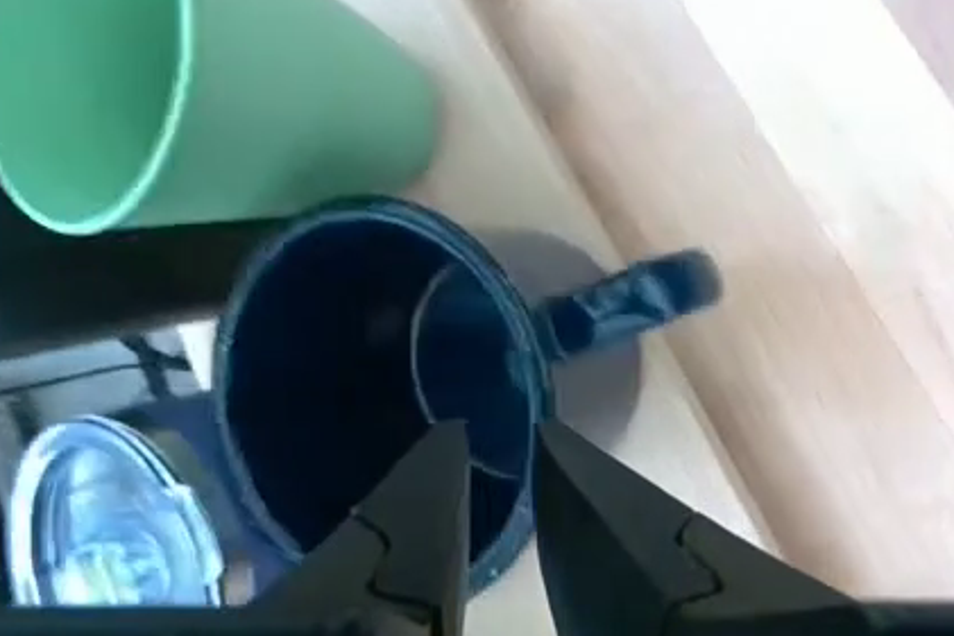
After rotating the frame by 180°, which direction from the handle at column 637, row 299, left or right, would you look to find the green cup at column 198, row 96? Right
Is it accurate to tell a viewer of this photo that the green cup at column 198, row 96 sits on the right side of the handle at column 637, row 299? No
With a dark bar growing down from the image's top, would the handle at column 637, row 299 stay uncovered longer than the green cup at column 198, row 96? Yes
